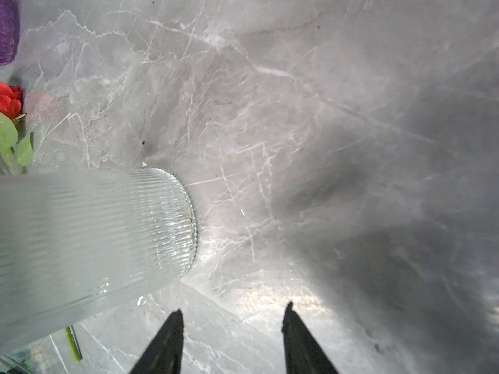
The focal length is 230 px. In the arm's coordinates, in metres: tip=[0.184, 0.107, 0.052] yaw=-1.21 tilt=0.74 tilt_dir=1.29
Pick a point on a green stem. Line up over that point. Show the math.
Green stem: at (71, 345)
Going straight down, the gripper lands at: (274, 283)
Error right in the picture ~ -0.265 m
Error up in the picture ~ -0.135 m
Picture right, in the arm's axes = (cos(yaw), sin(yaw)) = (cos(-1.21), sin(-1.21)) = (0.353, -0.936)
Picture up, in the arm's axes = (-sin(yaw), cos(yaw)) = (0.936, 0.353)
Move = error right * picture right + error up * picture up = -0.265 * (0.353, -0.936) + (-0.135) * (0.936, 0.353) = (-0.220, 0.200) m
New position = tip + move = (0.184, 0.107) + (-0.220, 0.200) = (-0.036, 0.307) m
Length of the move = sqrt((-0.220)**2 + 0.200**2) = 0.297 m
Lined up before moving (within 0.02 m)? 0.297 >= 0.02, so no
